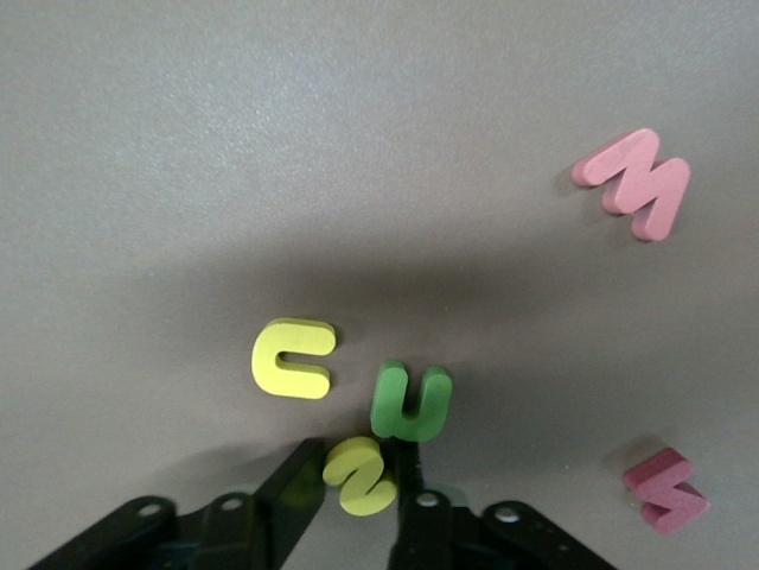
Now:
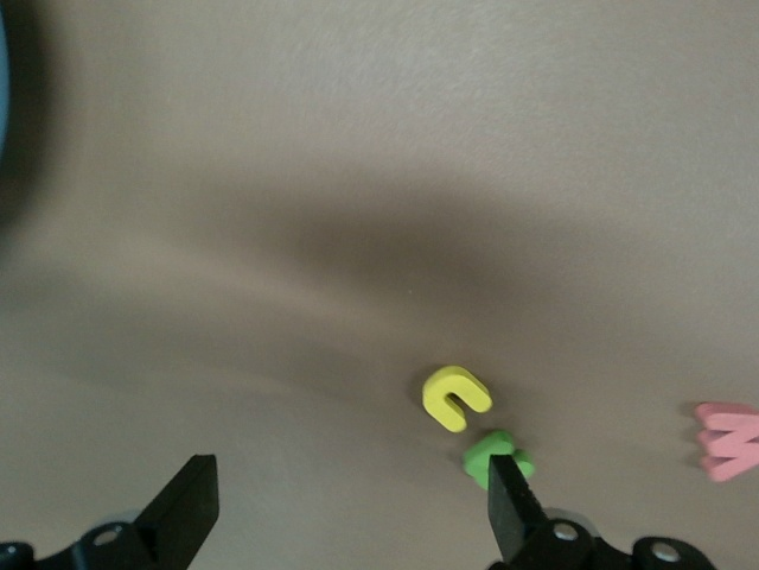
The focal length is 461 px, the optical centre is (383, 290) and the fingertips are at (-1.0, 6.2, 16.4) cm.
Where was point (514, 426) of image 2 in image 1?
[394, 350]
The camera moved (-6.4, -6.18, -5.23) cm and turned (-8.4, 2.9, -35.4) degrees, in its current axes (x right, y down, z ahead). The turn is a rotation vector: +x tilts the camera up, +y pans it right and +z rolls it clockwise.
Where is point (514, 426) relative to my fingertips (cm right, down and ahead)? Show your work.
Same point in image 1: (394, 350)
Lens distortion: small
With the camera's turn undone = (394, 350) rotated by (8.4, -2.9, 35.4) degrees = (356, 275)
Parallax in x = 356 − 514 = -158 px
Pixels from centre = 356 − 383 = -27 px
Depth = (focal length × move right − pixels from centre × move ahead) ÷ parallax = (461 × (-6.4) − (-27) × (-5.23)) ÷ (-158) = (-2950.4 − 141.21) ÷ (-158) = -3091.61 ÷ (-158) = 19.6 cm
Right of the camera = (x − centre x) × depth ÷ focal length = (514 − 383) × 19.6 ÷ 461 = 5.6 cm
Down from the camera = (y − centre y) × depth ÷ focal length = (426 − 290) × 19.6 ÷ 461 = 5.8 cm
From the fingertips = (right, down, depth) − fingertips = (5.6, 5.8, 19.6) − (-1.0, 6.2, 16.4) = (6.6, -0.4, 3.2) cm
If I closed now, would that point be between the fingertips? no
